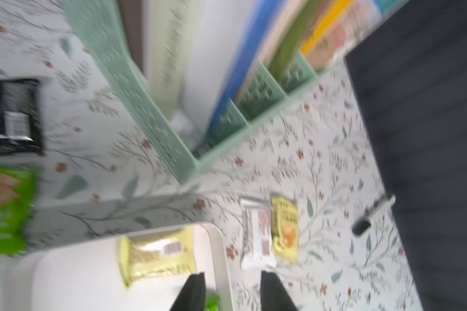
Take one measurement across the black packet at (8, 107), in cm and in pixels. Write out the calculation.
Physical span ≈ 7.6 cm
Opposite edges: (7, 79), (11, 153)
Span in pixels = √((11 - 7)² + (153 - 79)²) = 74 px
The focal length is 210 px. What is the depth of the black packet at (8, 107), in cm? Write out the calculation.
Depth = focal length × physical span / span in pixels = 210 × 7.6 / 74 = 21.6 cm
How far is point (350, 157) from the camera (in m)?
0.441
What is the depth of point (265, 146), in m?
0.364
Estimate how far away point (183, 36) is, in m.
0.154
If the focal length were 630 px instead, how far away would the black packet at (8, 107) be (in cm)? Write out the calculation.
Depth = focal length × physical span / span in pixels = 630 × 7.6 / 74 = 64.7 cm
